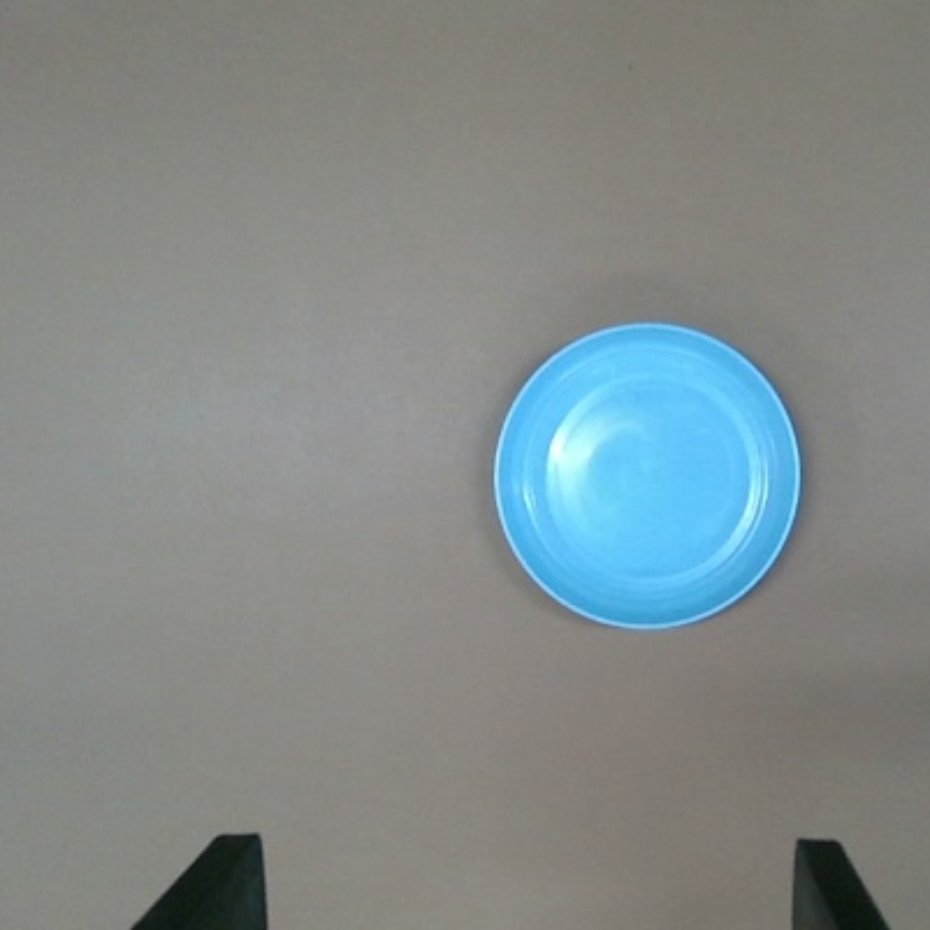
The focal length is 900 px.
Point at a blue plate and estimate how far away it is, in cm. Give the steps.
Location: (648, 458)
Endpoints: (647, 323), (647, 627)
Size in the image = 627 - 323 = 304 px
Physical size ~ 19.9 cm
Distance = focal length * physical size / size in the image = 900 * 19.9 / 304 = 58.9 cm
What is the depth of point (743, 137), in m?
0.595
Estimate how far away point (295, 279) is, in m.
0.618
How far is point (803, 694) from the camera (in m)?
0.619
